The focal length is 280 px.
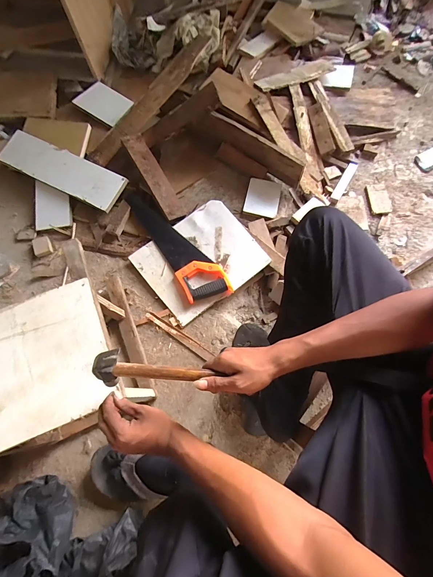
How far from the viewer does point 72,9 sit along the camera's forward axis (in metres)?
0.920

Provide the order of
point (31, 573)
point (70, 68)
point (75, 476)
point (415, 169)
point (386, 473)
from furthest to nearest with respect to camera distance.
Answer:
point (70, 68)
point (415, 169)
point (75, 476)
point (31, 573)
point (386, 473)

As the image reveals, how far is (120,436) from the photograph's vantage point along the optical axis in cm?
41.8

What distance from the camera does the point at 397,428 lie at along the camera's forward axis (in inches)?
13.82

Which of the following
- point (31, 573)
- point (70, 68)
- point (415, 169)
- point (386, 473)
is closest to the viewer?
point (386, 473)

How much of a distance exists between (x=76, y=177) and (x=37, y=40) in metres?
0.540

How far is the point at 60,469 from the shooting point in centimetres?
63.9

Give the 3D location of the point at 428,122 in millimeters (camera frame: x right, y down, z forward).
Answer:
(817, -631, 1056)

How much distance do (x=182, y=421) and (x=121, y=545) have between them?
24.1 cm

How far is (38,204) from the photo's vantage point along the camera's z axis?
2.938ft

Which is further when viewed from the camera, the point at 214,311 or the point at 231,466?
the point at 214,311

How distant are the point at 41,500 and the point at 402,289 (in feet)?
2.608

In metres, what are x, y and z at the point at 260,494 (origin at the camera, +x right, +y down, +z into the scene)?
(0.051, 0.237, 0.307)

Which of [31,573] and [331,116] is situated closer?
[31,573]

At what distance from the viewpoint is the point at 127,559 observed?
50.4 cm

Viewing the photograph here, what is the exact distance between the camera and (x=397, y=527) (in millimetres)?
291

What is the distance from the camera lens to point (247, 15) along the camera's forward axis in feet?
3.890

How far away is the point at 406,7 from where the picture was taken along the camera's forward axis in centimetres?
125.4

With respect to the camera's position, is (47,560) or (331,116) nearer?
(47,560)

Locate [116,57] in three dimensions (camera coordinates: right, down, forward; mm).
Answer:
(-357, -836, 1095)

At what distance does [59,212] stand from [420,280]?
1111 millimetres

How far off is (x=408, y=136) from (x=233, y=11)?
864 millimetres

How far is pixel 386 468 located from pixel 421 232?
83.0 cm
